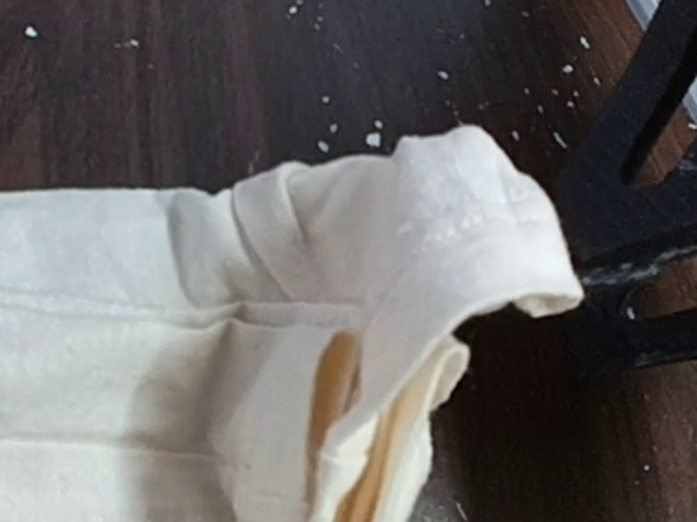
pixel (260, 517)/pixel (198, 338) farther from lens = pixel (198, 338)
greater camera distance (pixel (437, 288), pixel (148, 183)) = pixel (148, 183)
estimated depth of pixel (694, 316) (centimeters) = 13
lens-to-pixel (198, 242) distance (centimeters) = 12
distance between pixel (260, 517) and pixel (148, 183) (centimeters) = 8
